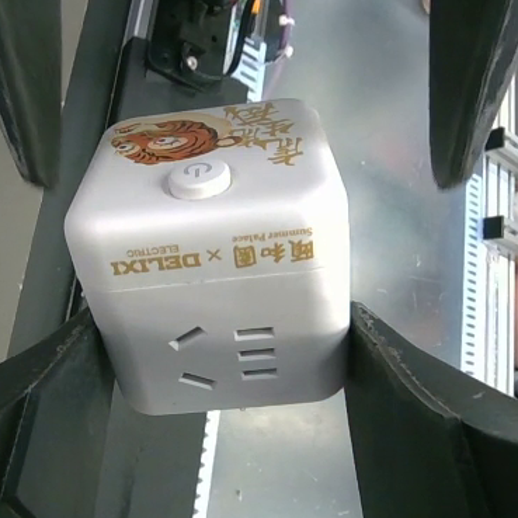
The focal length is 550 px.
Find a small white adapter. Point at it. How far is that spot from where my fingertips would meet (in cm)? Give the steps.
Where the fingertips would meet: at (228, 316), depth ≈ 14.9 cm
Small white adapter: at (207, 222), depth ≈ 10.1 cm
Forward = object depth - fingertip depth = 10.1 - 14.9 = -4.8 cm
Right of the fingertips ≈ -0.4 cm
Down from the fingertips ≈ -2.3 cm
Total distance = sqrt(forward^2 + right^2 + down^2) = sqrt((-4.8)^2 + (-0.4)^2 + (-2.3)^2) = 5.3 cm
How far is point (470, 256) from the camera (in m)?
0.686
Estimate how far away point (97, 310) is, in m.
0.115
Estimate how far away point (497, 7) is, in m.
0.097
